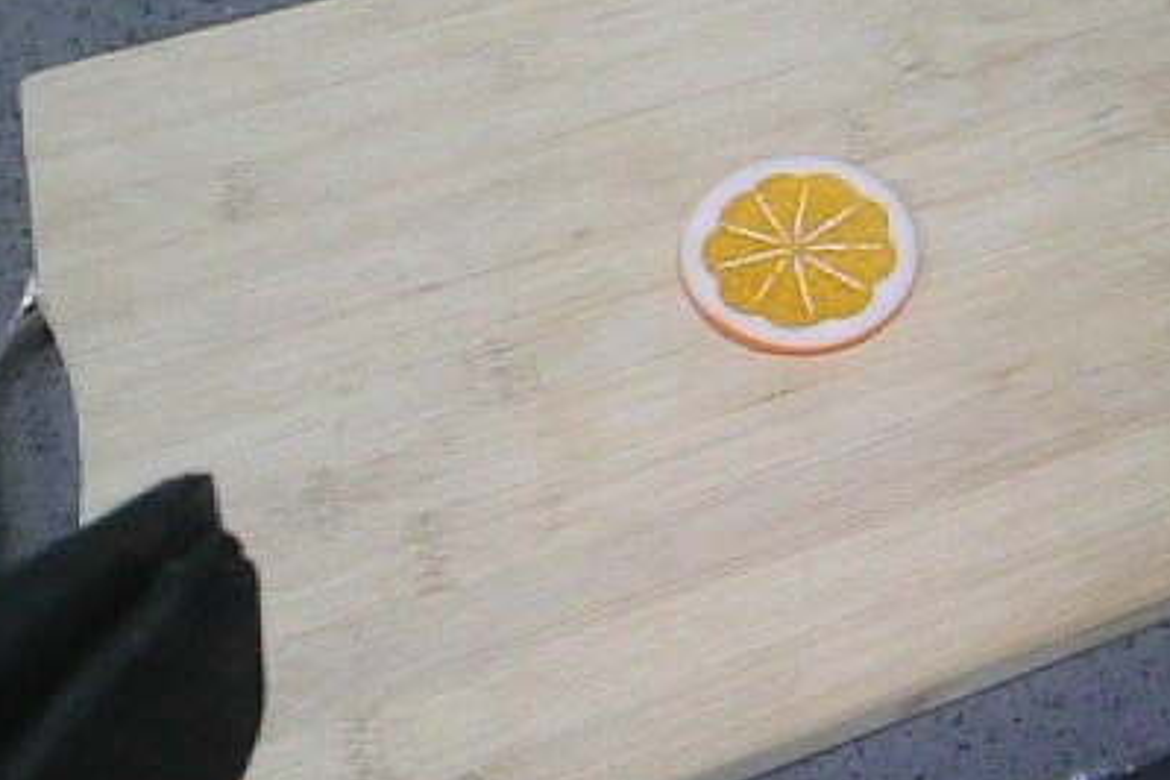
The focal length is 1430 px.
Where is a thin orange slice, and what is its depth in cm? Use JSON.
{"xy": [801, 256], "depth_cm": 34.5}
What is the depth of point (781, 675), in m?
0.29
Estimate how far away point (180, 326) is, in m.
0.34
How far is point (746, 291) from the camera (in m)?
0.34
